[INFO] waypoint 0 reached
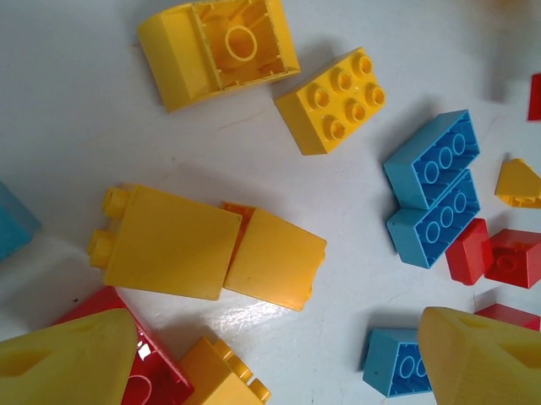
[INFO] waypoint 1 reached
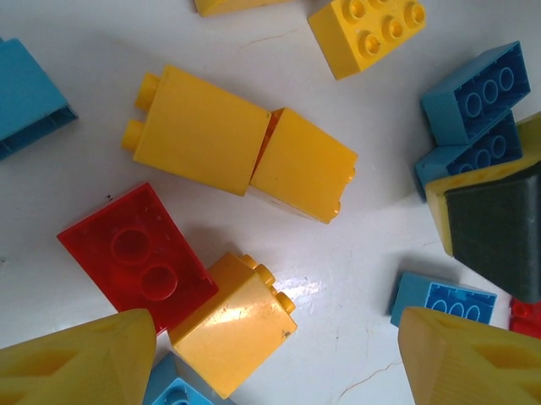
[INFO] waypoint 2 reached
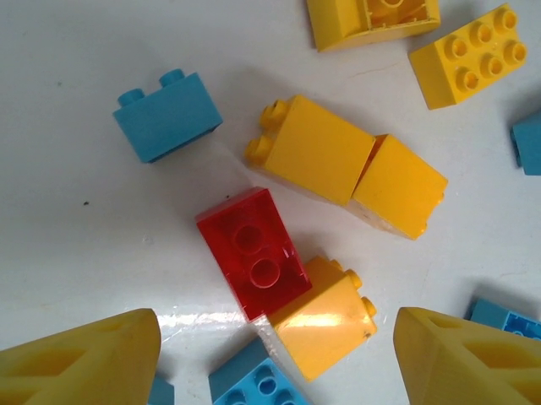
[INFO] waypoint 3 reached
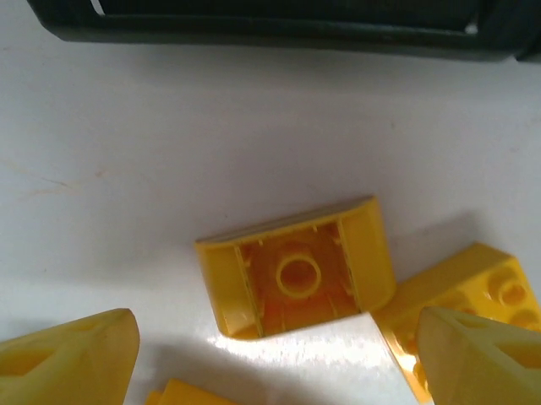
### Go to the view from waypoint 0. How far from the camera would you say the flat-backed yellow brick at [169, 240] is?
4.2 inches

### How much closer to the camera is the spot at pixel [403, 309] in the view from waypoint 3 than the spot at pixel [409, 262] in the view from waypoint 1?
3.7 inches

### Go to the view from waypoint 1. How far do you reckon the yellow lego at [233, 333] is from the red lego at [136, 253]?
1.8 inches

